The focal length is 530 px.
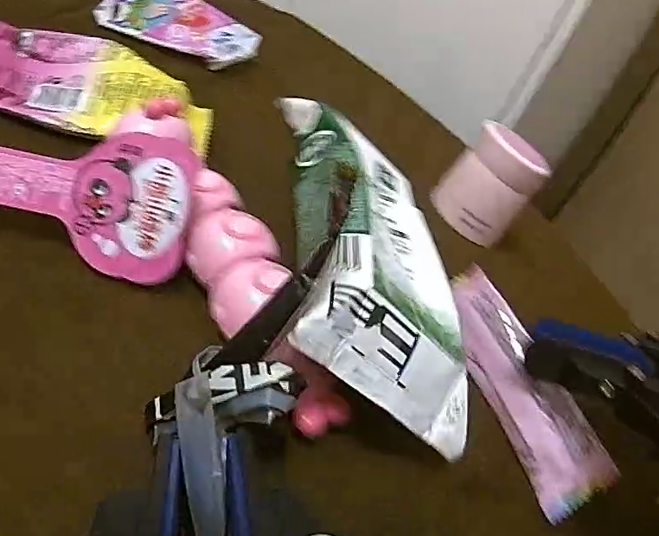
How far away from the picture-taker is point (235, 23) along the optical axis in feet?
1.169

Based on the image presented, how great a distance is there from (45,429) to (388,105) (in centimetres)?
40.2

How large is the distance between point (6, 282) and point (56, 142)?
87 millimetres

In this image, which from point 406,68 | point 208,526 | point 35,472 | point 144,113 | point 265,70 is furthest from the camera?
point 406,68

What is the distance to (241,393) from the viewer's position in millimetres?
122

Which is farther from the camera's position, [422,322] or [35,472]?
[422,322]

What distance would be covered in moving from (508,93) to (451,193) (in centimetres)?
36.6

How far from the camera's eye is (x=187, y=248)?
18.3 cm

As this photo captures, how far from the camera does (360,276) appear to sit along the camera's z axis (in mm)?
152

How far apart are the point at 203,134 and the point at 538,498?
8.93 inches

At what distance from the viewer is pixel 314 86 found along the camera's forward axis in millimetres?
399

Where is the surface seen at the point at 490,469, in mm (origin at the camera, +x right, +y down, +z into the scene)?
(70, 80, 203)

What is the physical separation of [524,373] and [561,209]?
103.7 cm

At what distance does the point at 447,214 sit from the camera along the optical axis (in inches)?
13.31

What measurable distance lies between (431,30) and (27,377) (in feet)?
2.203

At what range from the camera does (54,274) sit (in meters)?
0.161

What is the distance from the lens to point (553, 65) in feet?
1.900

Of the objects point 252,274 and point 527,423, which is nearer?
point 252,274

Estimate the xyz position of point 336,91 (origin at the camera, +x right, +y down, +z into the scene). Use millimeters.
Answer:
(11, -142, 417)

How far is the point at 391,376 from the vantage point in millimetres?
155

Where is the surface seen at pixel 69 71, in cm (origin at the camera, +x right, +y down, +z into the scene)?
(-12.5, -10.3, 23.3)

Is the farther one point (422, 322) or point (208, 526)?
point (422, 322)

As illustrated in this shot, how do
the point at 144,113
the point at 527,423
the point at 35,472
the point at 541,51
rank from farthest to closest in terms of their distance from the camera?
the point at 541,51 → the point at 527,423 → the point at 144,113 → the point at 35,472
